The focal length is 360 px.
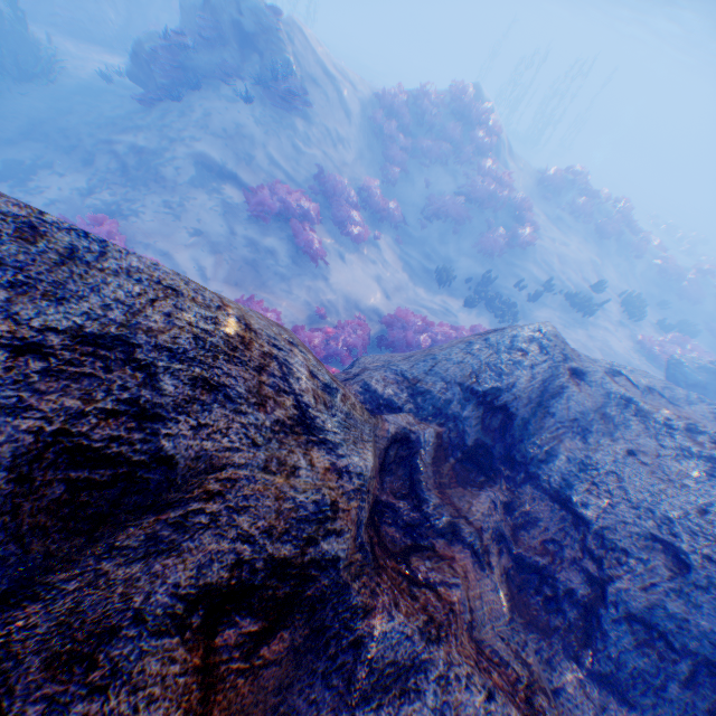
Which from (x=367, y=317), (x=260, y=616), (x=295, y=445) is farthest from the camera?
(x=367, y=317)

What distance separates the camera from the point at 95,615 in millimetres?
1375

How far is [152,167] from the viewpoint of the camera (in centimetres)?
1098

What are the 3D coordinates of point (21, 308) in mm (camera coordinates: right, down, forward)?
(-1395, -207, 1485)

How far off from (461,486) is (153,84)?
1611cm

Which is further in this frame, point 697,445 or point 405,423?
point 697,445

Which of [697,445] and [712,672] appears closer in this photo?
[712,672]

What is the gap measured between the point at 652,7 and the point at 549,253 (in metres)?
33.8

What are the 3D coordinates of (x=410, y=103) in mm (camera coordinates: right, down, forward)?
(2418, -11830, 16641)

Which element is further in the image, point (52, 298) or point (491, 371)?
point (491, 371)

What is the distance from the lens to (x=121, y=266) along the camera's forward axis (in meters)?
1.82

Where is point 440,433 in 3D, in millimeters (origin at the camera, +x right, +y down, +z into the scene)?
(1025, 941, 4461)

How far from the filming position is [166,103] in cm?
1202

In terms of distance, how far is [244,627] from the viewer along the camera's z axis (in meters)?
1.64

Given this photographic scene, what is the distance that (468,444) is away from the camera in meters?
4.75

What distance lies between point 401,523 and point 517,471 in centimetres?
231

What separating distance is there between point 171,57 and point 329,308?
9866mm

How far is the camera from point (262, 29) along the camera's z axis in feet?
40.8

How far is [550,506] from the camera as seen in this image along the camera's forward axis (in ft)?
14.8

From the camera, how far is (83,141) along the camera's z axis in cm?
1148

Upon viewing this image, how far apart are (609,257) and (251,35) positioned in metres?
20.3

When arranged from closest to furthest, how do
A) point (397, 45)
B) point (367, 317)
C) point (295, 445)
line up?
point (295, 445), point (367, 317), point (397, 45)

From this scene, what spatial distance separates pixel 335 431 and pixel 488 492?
2678mm
